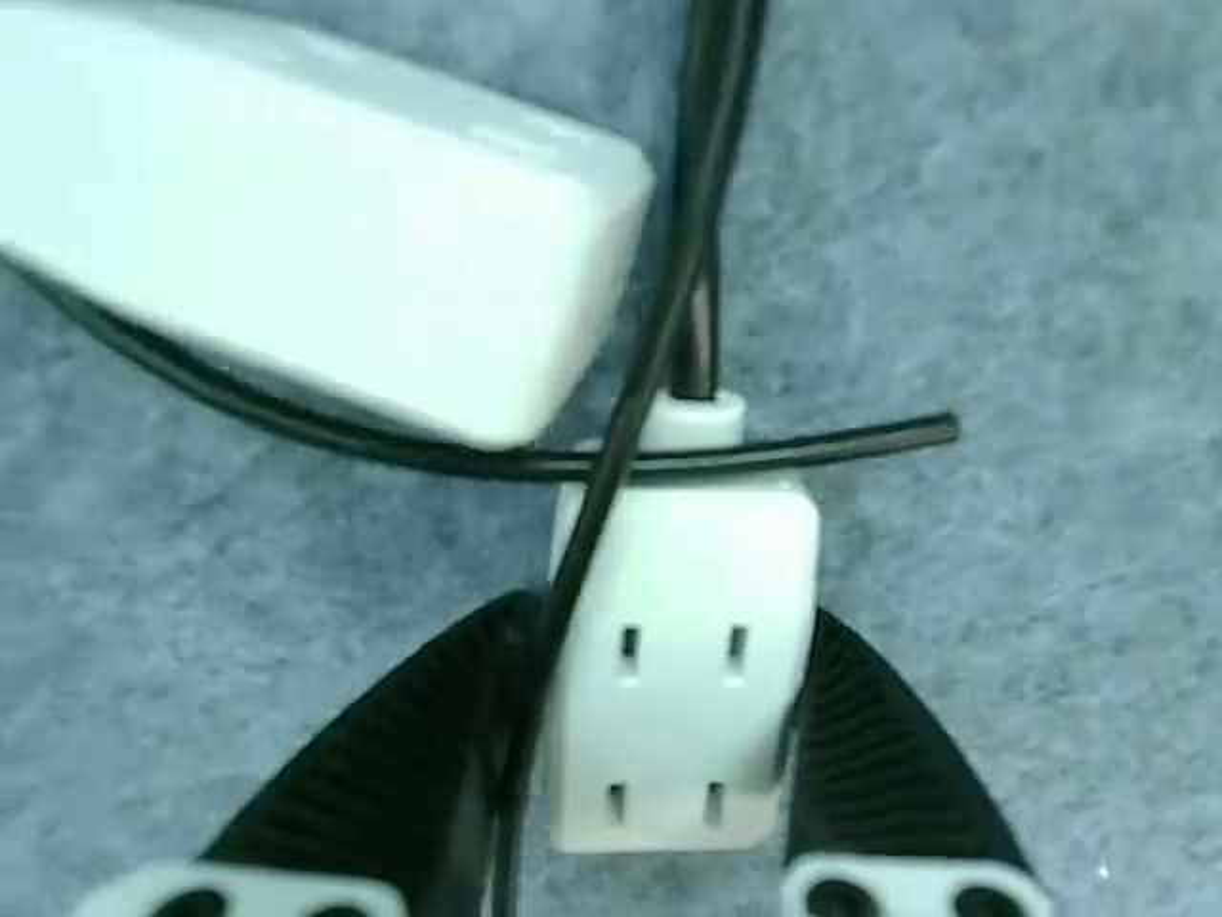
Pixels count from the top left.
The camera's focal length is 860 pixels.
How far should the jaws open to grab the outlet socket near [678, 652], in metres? The width across the outlet socket near [678, 652] works out to 0.029 m.
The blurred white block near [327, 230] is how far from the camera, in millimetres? The blurred white block near [327, 230] sits 69 mm from the camera.
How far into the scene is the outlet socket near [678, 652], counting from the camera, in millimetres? The estimated depth of the outlet socket near [678, 652] from the camera is 102 mm.
